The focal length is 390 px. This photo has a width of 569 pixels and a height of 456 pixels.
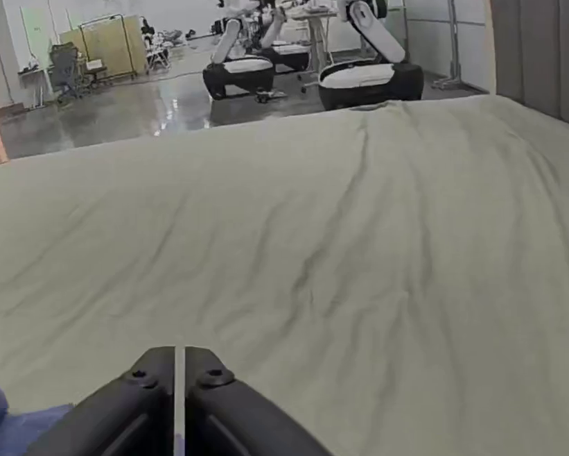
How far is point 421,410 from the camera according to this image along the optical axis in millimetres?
283

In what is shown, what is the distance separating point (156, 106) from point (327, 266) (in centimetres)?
425.2

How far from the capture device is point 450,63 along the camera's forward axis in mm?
3137

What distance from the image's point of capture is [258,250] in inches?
19.74

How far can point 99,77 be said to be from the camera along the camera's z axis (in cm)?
656.4

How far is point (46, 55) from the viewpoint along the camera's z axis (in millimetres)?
5958

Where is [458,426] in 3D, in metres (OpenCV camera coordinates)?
(0.139, 0.149, 0.265)

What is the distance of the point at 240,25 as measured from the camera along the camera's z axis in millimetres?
3467

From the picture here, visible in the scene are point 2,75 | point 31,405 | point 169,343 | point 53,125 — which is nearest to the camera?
point 31,405

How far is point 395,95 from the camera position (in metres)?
2.402

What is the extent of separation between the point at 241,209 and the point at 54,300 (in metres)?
0.307

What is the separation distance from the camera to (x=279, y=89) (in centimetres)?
387.9

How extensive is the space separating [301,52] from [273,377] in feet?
15.662

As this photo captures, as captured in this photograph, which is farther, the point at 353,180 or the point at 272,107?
the point at 272,107

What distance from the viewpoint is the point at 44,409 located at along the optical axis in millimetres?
276

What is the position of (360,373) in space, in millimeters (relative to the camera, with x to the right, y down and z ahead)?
(68, 122, 323)

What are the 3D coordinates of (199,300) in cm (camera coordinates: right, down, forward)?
(-9.1, 8.0, 42.2)

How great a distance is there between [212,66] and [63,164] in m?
3.016

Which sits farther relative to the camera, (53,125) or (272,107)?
(53,125)

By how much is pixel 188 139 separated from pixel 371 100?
1717 mm

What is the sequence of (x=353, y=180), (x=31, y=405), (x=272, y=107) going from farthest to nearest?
(x=272, y=107), (x=353, y=180), (x=31, y=405)

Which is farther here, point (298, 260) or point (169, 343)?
point (298, 260)

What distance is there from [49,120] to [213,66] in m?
2.731
